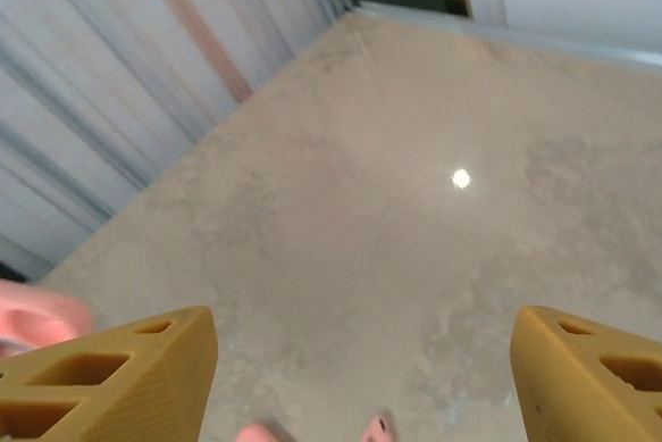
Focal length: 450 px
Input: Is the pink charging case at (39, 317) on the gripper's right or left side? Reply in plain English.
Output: My answer: left.
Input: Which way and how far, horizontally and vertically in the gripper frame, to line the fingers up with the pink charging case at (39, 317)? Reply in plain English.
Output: The gripper should go 11.1 cm to the left and 4.2 cm down.
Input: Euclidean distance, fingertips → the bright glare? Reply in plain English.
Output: Something like 39.5 cm.
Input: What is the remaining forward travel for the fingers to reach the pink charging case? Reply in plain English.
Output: Something like 4.2 cm.
